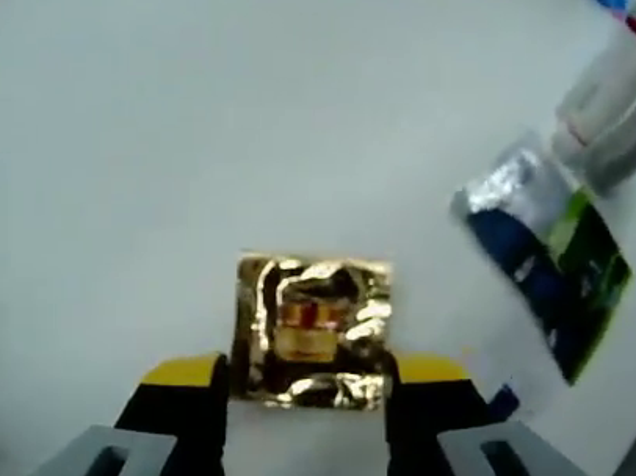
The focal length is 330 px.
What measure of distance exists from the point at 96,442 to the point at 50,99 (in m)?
0.266

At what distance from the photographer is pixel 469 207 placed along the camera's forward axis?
0.619 ft

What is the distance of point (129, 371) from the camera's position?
14.0 cm

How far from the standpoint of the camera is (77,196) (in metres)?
0.166

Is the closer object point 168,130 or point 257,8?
point 168,130

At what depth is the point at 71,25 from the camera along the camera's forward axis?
219 millimetres

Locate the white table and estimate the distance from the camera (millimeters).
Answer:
(168,111), 191 millimeters

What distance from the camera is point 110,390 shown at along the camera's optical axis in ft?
0.443

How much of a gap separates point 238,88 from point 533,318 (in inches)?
9.54

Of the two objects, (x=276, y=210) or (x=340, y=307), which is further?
(x=276, y=210)

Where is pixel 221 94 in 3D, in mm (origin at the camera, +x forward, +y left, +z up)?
(199, 63, 95)

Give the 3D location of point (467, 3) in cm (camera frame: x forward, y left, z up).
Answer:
(28.3, -17.9, 26.2)

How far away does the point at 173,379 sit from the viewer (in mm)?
87

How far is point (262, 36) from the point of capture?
0.222m

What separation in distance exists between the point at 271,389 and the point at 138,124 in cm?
17.8

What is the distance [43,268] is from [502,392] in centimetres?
27.9

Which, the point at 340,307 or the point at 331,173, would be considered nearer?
the point at 340,307

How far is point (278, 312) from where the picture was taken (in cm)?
13.0

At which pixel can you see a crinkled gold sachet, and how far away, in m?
(314, 331), 0.128 m
